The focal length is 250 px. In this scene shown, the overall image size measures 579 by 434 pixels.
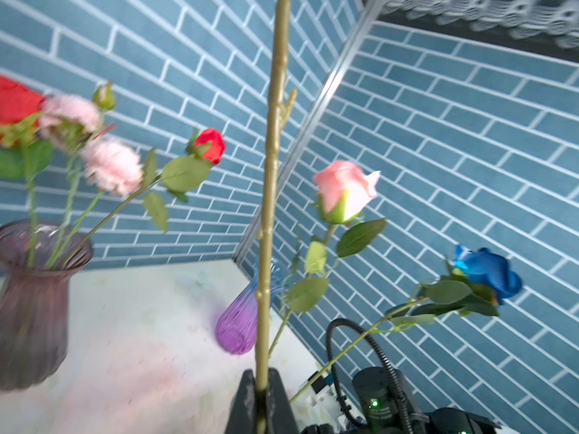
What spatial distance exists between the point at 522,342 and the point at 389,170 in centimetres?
45.2

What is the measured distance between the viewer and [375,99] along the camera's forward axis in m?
0.752

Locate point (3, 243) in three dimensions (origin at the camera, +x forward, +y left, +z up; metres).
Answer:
(0.252, 0.339, -0.028)

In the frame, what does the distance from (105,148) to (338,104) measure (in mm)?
679

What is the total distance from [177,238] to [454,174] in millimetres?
742

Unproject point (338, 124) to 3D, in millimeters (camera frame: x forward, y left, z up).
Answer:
(802, -143, 263)

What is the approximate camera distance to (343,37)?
783 millimetres

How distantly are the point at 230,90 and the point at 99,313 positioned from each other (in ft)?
1.784

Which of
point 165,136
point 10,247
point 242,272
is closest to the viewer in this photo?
point 10,247

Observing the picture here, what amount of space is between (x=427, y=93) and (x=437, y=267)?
0.410 m

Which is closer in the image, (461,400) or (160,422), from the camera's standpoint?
(160,422)

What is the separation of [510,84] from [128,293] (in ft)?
3.159

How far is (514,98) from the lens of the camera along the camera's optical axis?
60.9 centimetres

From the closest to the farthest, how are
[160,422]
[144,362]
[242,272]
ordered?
[160,422], [144,362], [242,272]

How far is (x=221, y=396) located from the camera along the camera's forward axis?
0.473m

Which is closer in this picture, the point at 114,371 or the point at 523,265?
the point at 114,371

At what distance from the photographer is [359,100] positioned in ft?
2.541

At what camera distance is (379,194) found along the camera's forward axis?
0.730 meters

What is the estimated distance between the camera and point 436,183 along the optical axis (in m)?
0.666

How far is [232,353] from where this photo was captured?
1.862ft

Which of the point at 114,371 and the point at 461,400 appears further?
the point at 461,400

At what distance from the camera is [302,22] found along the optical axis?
64.3 centimetres

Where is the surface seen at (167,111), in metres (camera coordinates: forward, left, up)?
(0.504, 0.259, 0.207)
